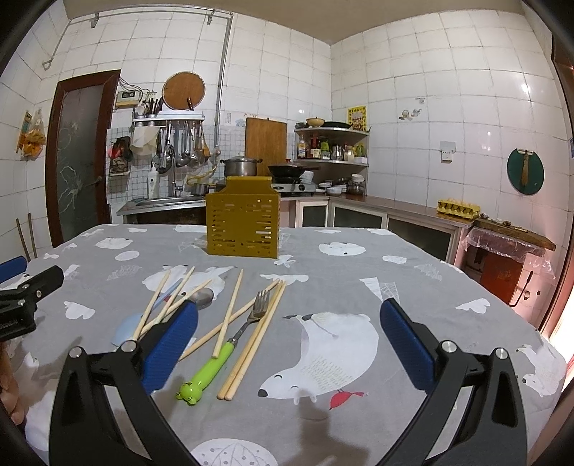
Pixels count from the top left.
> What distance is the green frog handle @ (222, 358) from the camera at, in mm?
The depth is 179 mm.
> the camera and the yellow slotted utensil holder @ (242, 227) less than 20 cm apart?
No.
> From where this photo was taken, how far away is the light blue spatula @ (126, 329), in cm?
The depth is 19.0 cm.
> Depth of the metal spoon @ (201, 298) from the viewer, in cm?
Its depth is about 26.8 cm.
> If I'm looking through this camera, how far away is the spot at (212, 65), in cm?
Looks like 144.7 cm.
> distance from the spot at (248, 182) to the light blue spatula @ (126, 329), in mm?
roughly 394 mm
